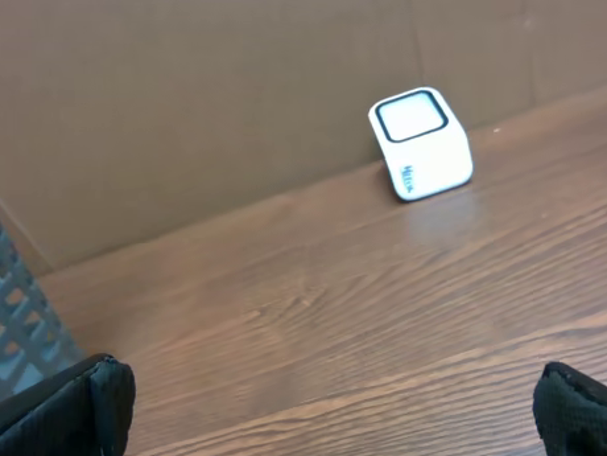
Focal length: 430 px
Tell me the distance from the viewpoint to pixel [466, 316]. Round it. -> ~31 cm
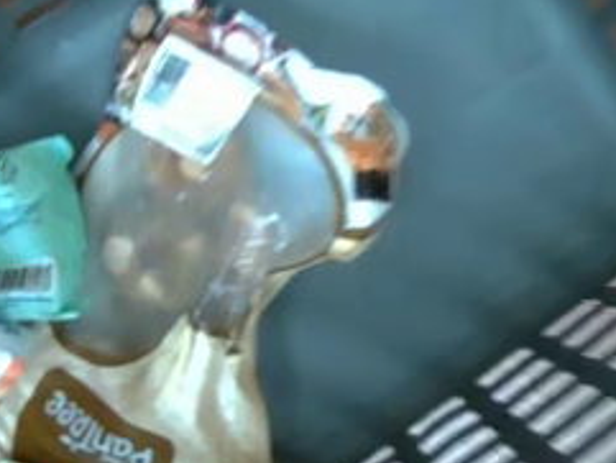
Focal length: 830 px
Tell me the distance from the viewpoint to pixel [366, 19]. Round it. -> ~38 cm
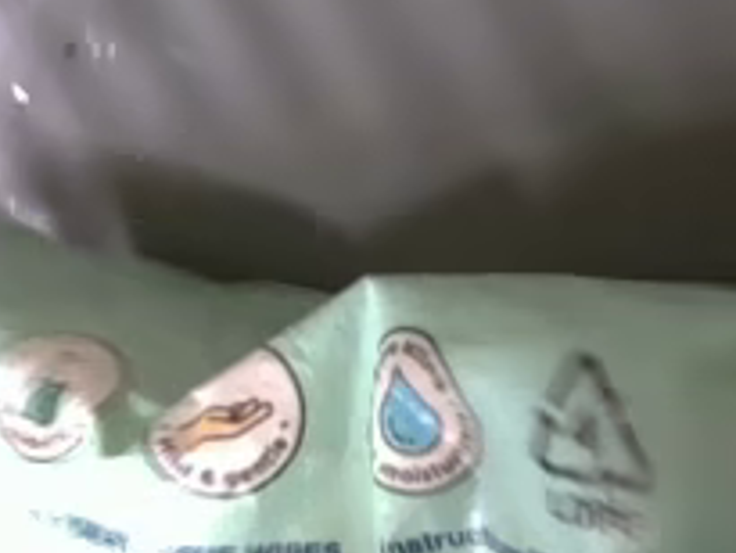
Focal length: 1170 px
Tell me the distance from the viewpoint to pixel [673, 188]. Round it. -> ~10 cm
